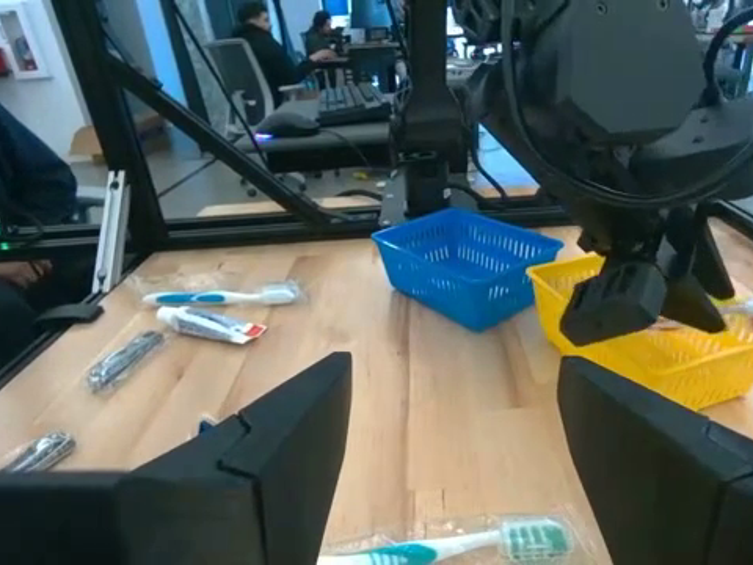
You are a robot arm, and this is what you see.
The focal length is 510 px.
To have a horizontal scan of the image reach the toothbrush at (532, 540) only after the toothpaste tube at (196, 322), should it begin at the right or left edge?
Answer: left
For someone facing the lens head-on, which arm, right or left, would have to reach across their body to touch the toothbrush at (532, 540)?
Answer: right
Cutting away the image from the bottom up, is the toothbrush at (532, 540) gone before the toothpaste tube at (196, 322)?
Answer: yes
Considering only the toothbrush at (532, 540) and the toothpaste tube at (196, 322), is the toothpaste tube at (196, 322) in the background or the foreground?
Answer: the background
